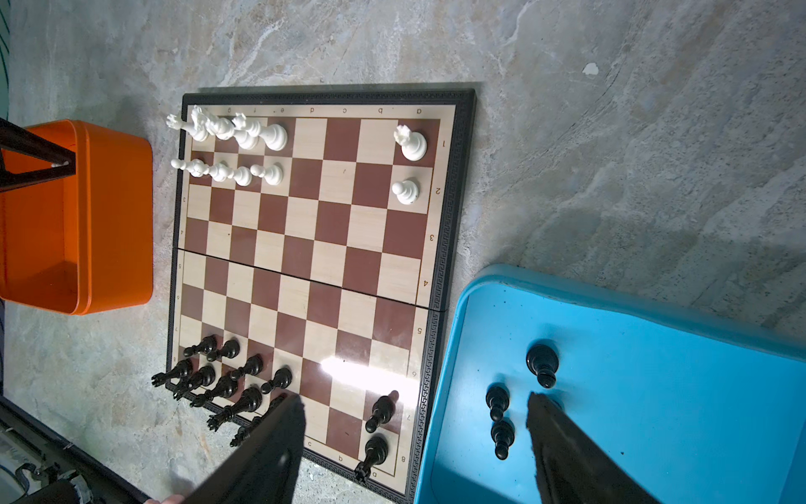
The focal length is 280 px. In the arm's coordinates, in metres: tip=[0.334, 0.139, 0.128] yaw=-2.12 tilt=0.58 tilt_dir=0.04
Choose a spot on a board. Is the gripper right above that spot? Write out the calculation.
Board: pixel (305, 244)
Going straight down, the gripper lands at: (450, 348)
Gap right in the picture ≈ -0.130 m
Gap up in the picture ≈ 0.054 m
Picture right, in the arm's axes = (cos(yaw), sin(yaw)) = (cos(-2.12), sin(-2.12)) = (-0.522, -0.853)
Picture up, in the arm's axes = (-sin(yaw), cos(yaw)) = (0.853, -0.522)
Move = gap right × picture right + gap up × picture up = -0.130 × (-0.522, -0.853) + 0.054 × (0.853, -0.522) = (0.114, 0.083) m
Target = tip + move = (0.334, 0.139) + (0.114, 0.083) = (0.448, 0.222) m
Length of the move = √(0.114² + 0.083²) = 0.141 m
Lined up (within 0.02 m)? 0.141 ≥ 0.02, so no
